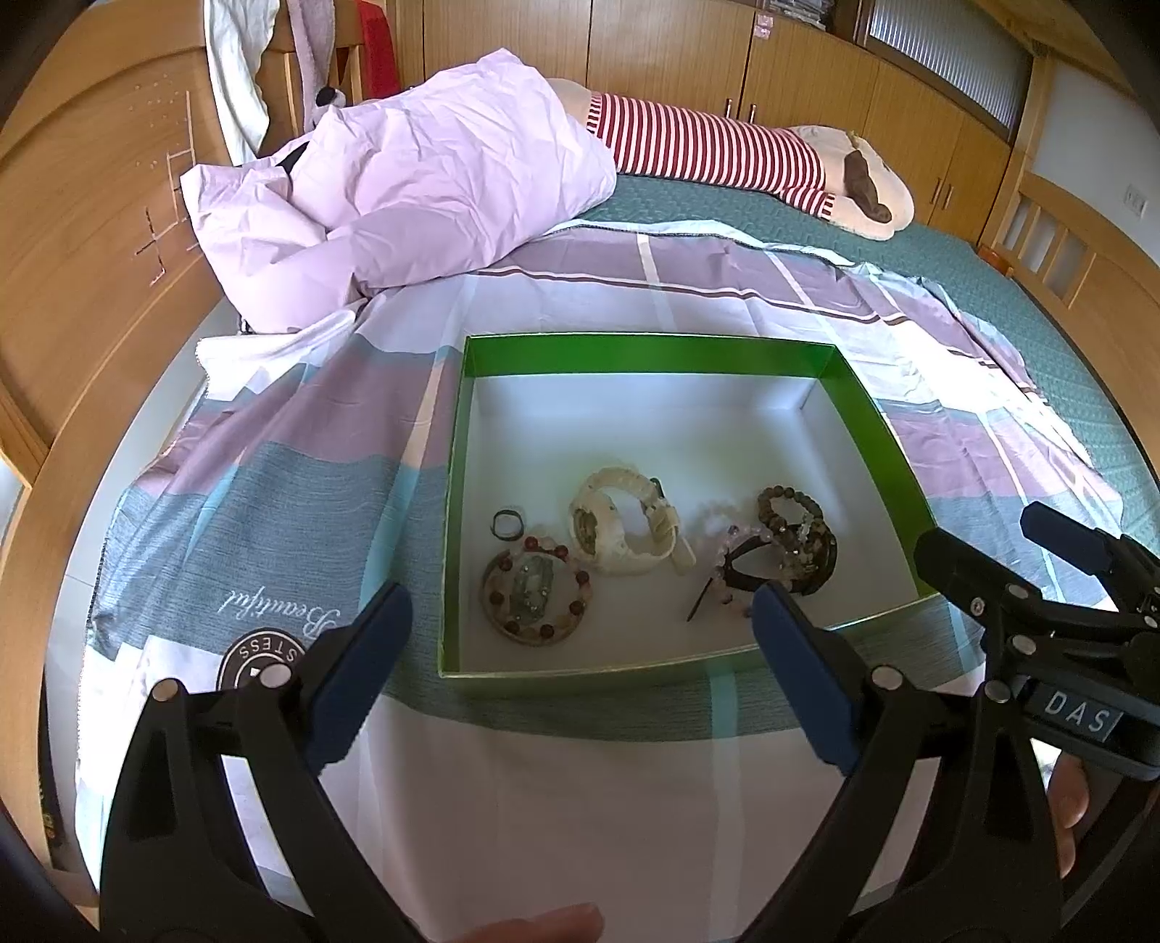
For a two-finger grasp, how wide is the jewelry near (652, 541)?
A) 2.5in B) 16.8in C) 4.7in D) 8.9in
A)
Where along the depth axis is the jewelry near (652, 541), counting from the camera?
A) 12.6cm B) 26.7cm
B)
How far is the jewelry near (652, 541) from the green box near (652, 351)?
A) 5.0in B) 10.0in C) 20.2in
A)
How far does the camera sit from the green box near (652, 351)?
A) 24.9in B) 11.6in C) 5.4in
B)
